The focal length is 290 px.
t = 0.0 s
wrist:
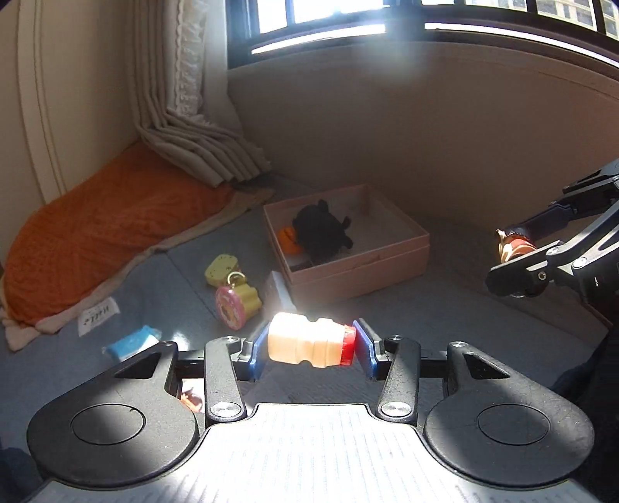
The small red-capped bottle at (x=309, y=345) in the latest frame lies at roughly 12.0 cm from the camera.
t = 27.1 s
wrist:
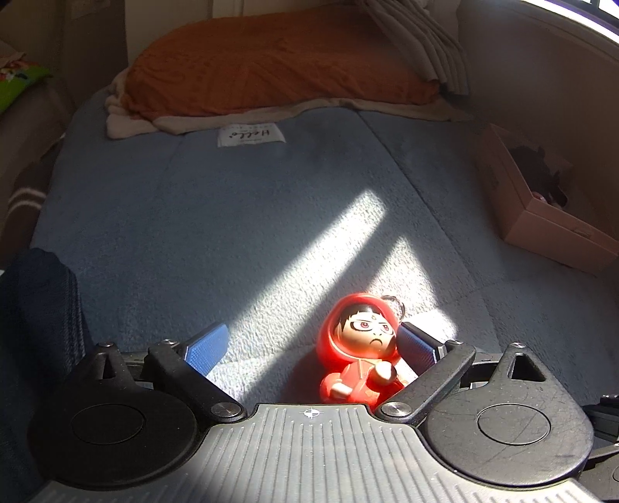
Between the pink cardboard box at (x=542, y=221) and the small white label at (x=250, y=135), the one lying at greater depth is the small white label.
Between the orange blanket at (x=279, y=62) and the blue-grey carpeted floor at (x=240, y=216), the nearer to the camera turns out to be the blue-grey carpeted floor.
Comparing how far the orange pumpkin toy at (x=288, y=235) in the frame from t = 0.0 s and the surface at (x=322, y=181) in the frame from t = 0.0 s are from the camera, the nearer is the orange pumpkin toy at (x=288, y=235) in the frame from t = 0.0 s.
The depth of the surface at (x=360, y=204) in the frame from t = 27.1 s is 28.1 cm.
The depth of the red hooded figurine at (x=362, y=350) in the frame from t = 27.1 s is 13.5 cm.
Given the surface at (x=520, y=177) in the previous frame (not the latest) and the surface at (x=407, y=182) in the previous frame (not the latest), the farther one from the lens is the surface at (x=407, y=182) in the previous frame (not the latest).
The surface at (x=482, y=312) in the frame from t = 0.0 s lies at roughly 33.0 cm from the camera.
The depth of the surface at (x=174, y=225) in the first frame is 54.2 cm.
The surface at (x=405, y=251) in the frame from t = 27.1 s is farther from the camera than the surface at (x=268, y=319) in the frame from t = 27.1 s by 5.6 cm.
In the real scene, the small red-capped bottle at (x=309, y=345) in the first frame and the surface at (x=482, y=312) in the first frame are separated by 30.8 cm, point to point.
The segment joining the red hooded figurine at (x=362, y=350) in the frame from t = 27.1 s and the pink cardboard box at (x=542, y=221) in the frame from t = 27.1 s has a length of 25.8 cm.
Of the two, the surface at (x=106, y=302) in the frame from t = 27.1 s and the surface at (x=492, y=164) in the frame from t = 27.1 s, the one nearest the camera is the surface at (x=106, y=302) in the frame from t = 27.1 s.
